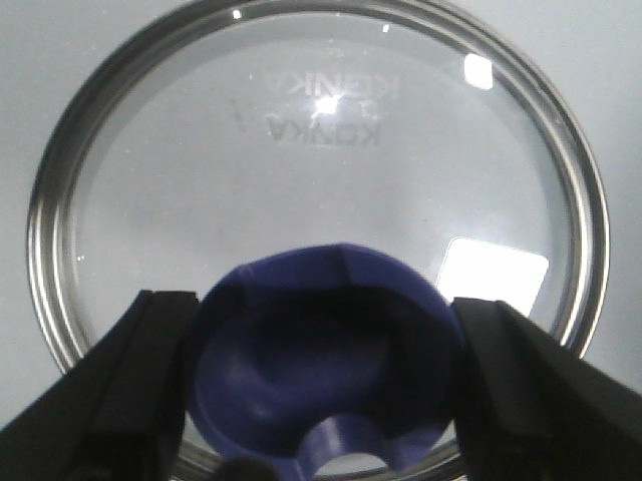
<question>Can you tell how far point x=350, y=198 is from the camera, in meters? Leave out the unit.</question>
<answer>0.155</answer>
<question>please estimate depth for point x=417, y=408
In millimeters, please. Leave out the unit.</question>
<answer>97</answer>
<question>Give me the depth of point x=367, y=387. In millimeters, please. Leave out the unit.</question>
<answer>97</answer>
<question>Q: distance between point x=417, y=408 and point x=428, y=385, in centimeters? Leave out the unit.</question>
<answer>0.5</answer>
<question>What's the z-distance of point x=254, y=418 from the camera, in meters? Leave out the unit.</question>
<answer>0.097</answer>
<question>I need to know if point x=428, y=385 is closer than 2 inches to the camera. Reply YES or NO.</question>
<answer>NO.</answer>
